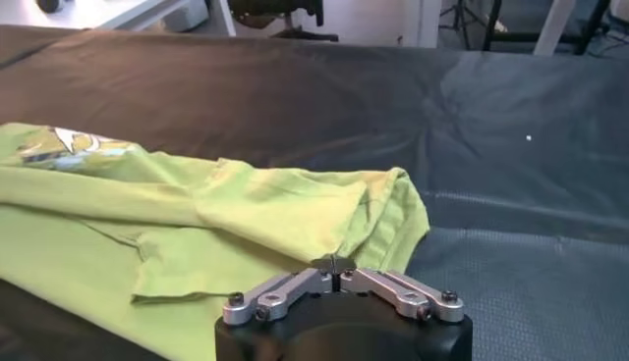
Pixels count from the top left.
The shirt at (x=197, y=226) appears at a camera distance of 30.9cm.
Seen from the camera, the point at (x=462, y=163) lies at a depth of 33.6cm.
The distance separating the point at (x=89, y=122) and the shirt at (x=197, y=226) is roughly 30.9cm.
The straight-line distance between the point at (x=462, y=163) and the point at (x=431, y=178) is 3.9cm.
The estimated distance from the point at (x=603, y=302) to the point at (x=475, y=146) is 17.7cm.
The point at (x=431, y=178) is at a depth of 32.8cm.
